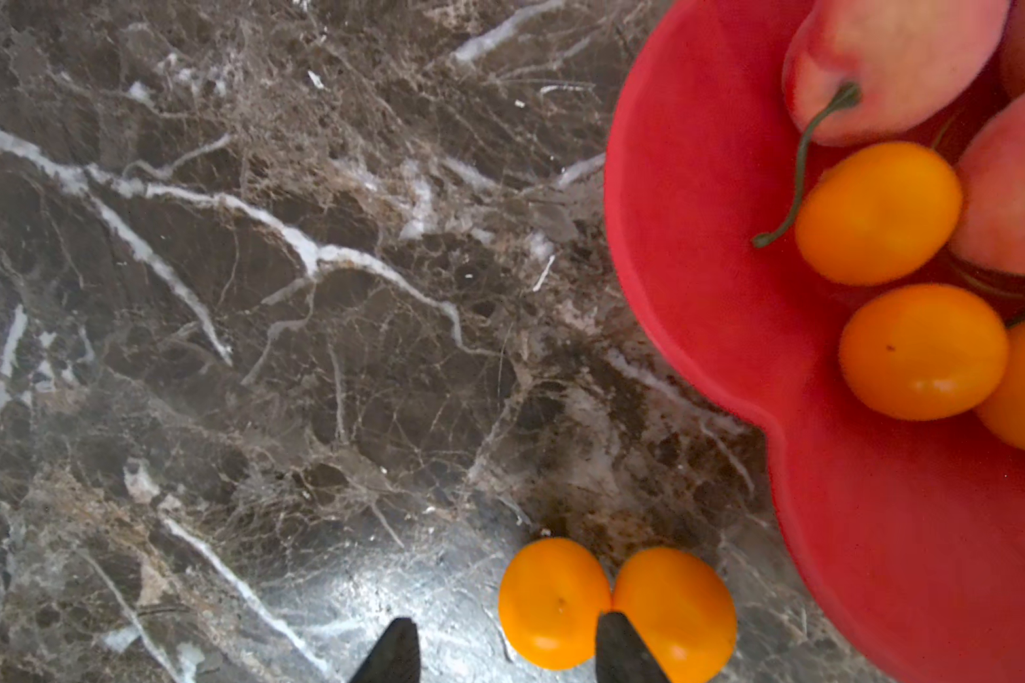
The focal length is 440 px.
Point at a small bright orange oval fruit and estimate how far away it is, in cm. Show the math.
Pixel: (877, 219)
Edge pixels: (840, 162), (918, 267)
Apparent size = √((918 − 840)² + (267 − 162)²) = 131 px
Actual size ≈ 3.1 cm
Depth = focal length × actual size / apparent size = 440 × 3.1 / 131 = 10.4 cm
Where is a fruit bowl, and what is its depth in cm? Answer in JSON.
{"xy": [964, 546], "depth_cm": 10.6}
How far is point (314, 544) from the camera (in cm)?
15.6
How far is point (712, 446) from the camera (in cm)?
14.0
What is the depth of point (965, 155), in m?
0.110
